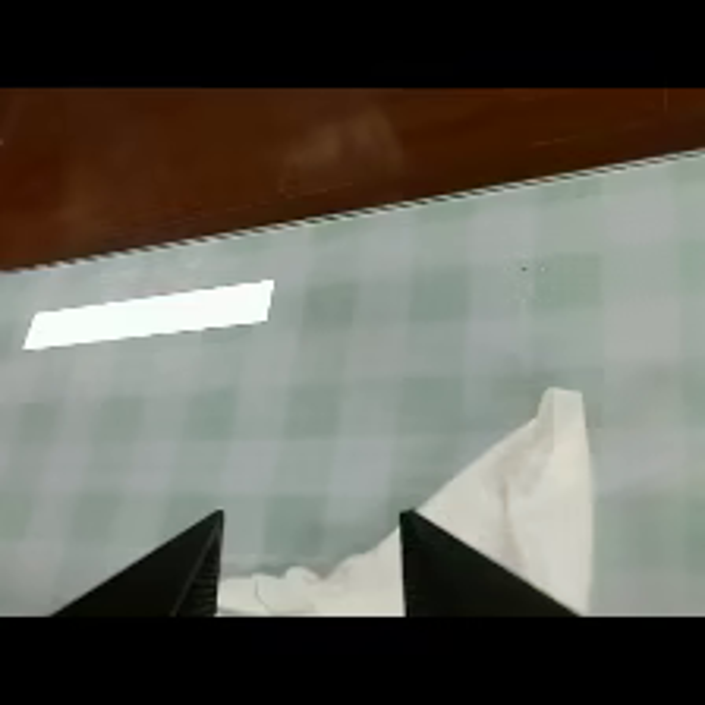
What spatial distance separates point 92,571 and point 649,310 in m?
0.37

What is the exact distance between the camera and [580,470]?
0.37 metres

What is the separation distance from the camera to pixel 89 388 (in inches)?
21.17

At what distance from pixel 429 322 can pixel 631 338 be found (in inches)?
4.50

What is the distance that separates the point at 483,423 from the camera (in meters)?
0.40

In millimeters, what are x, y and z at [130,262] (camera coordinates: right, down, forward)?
(-142, -105, 585)

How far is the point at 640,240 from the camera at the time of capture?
1.350 ft

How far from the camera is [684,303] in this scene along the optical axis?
385 mm

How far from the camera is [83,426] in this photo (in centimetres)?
52.4

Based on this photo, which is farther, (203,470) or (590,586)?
(203,470)

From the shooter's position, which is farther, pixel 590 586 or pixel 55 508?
pixel 55 508

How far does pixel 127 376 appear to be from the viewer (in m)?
0.53

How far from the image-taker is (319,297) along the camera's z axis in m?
0.49

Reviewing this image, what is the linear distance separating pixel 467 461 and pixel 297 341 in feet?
0.47

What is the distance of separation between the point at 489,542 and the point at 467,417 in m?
0.07

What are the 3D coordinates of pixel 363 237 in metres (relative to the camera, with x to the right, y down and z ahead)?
(0.040, -0.107, 0.496)

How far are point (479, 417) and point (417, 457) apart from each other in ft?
0.14

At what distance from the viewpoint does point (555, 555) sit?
36.1 cm

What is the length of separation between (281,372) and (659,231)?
238 millimetres

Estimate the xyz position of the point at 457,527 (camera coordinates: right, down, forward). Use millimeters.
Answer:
(81, 72, 386)
